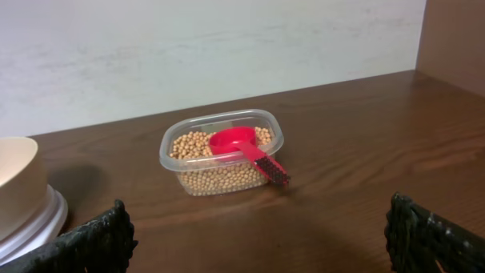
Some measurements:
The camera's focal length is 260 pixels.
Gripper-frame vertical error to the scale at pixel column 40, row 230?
down 15.2cm

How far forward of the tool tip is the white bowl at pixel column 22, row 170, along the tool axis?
15.3cm

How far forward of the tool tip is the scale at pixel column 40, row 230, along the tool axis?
15.0cm

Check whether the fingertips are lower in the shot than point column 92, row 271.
no

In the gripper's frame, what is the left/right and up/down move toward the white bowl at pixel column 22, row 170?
left 24.1cm, down 7.4cm

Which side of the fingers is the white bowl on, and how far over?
left 24.1cm

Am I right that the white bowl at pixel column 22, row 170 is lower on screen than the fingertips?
no

